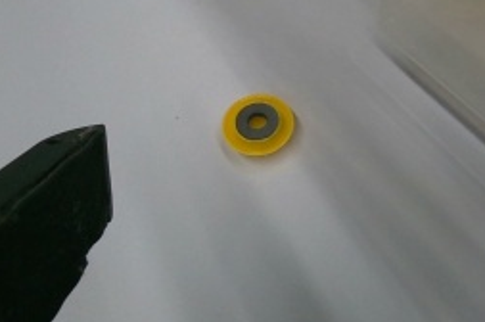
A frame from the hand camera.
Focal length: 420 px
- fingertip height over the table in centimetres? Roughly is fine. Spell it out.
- Five centimetres.
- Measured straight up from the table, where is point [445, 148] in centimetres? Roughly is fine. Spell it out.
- Zero centimetres.
